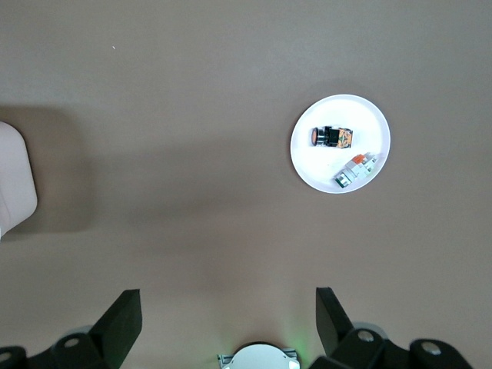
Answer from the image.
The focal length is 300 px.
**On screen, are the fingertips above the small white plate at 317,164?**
no

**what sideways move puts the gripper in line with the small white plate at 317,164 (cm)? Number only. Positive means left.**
-14.9

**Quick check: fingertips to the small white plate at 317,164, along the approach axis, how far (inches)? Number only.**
16.5

